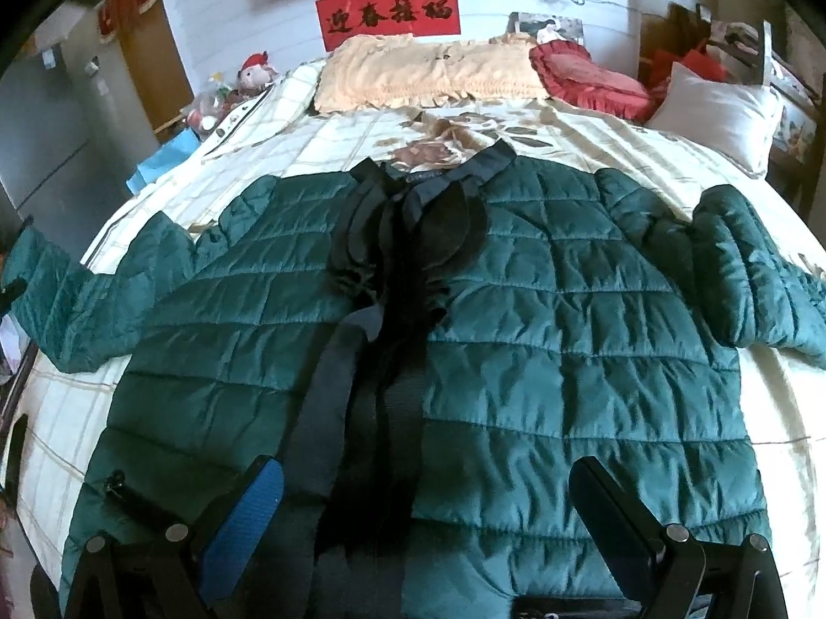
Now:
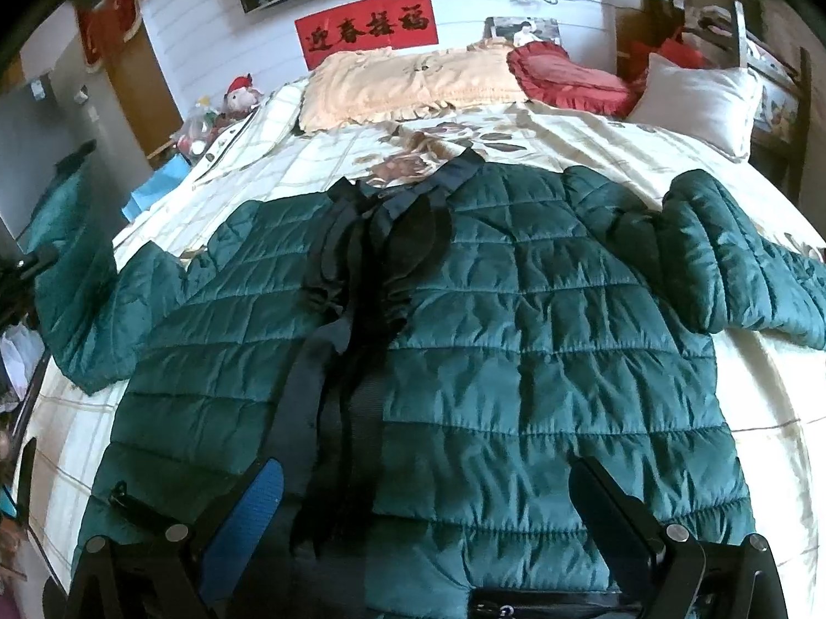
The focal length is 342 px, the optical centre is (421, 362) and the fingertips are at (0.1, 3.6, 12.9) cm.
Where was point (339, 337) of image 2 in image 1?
[372, 325]
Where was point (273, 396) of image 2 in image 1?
[298, 385]
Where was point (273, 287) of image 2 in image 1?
[293, 266]
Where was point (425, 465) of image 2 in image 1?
[469, 467]
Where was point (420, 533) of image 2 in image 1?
[465, 540]
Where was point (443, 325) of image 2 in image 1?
[484, 319]
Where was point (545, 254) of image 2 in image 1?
[582, 254]
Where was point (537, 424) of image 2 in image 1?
[580, 428]
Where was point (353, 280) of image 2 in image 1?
[387, 265]
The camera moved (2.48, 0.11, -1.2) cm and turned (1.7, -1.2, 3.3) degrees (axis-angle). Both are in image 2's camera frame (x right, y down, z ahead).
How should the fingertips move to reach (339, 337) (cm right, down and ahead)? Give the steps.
Match in image 1: (372, 325)
Lens distortion: small
Corrected for the turn = (372, 325) rotated by (-1.7, 1.2, -3.3) degrees = (378, 338)
Shift in x = 378 - 339 = 39 px
Pixels from centre = 378 - 421 = -43 px
Depth = (focal length * move right - pixels from centre * move ahead) / shift = (342 * 2.48 - (-43) * (-1.2)) / 39 = (848.16 - 51.6) / 39 = 796.56 / 39 = 20.4 cm
Right of the camera = (x - centre x) * depth / focal length = (339 - 421) * 20.4 / 342 = -4.9 cm
Down from the camera = (y - centre y) * depth / focal length = (337 - 362) * 20.4 / 342 = -1.5 cm
Offset = (right, down, depth) - fingertips = (-4.9, -1.5, 20.4) - (0.1, 3.6, 12.9) = (-5.0, -5.1, 7.5) cm
Between the fingers? no
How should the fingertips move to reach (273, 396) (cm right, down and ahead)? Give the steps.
Match in image 1: (298, 385)
Lens distortion: too large to triangulate
Depth ~ 18.7 cm
Right of the camera ~ -8.7 cm
Down from the camera ~ 2.0 cm
Offset = (right, down, depth) - fingertips = (-8.7, 2.0, 18.7) - (0.1, 3.6, 12.9) = (-8.8, -1.6, 5.8) cm
Between the fingers? no
